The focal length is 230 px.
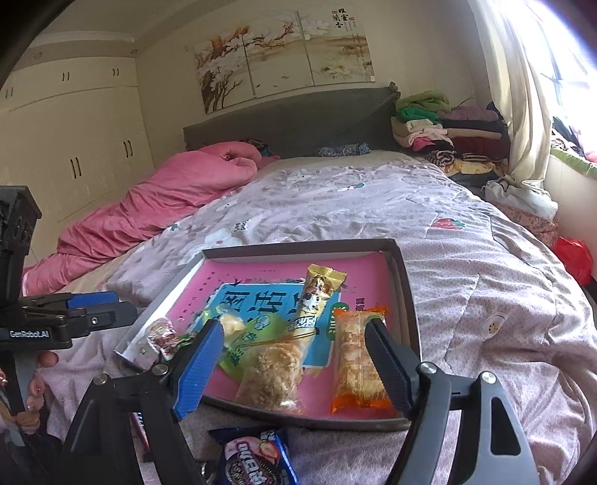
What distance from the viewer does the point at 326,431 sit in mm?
126

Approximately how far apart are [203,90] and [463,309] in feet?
9.333

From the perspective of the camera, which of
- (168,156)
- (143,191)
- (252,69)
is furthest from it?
(168,156)

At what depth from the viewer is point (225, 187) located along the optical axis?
892mm

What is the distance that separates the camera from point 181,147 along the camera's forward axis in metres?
2.253

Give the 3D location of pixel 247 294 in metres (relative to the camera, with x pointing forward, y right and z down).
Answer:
(0.290, -0.063, 0.044)

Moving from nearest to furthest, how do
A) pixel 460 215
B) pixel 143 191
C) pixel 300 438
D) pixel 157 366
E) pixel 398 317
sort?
pixel 157 366 → pixel 300 438 → pixel 398 317 → pixel 460 215 → pixel 143 191

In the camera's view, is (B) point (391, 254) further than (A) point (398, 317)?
Yes

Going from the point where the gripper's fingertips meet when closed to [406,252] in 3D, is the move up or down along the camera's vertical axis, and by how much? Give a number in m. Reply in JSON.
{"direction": "up", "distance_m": 0.049}

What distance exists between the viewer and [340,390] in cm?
13.8

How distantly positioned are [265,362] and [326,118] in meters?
2.063

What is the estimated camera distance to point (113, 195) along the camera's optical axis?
1839 millimetres

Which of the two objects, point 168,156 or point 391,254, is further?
point 168,156

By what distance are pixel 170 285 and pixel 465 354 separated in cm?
37.1

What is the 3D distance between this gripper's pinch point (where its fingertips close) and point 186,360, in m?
0.068

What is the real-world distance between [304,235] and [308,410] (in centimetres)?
32.9

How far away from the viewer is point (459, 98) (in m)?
1.260

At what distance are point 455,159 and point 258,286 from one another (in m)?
1.587

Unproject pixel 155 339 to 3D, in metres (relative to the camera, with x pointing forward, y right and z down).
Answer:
(0.202, -0.150, 0.084)

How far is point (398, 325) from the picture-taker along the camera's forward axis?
19.6cm

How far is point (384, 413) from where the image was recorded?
121 millimetres

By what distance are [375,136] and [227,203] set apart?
5.103 ft

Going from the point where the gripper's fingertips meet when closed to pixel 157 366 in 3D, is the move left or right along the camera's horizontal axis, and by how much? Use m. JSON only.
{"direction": "left", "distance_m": 0.056}

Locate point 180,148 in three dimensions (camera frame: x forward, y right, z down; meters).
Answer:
(2.261, -1.387, -1.346)

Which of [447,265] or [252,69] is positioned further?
[252,69]

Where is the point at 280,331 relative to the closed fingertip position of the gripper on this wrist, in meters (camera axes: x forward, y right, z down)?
(0.080, -0.015, 0.030)

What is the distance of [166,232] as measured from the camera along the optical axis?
23.91 inches
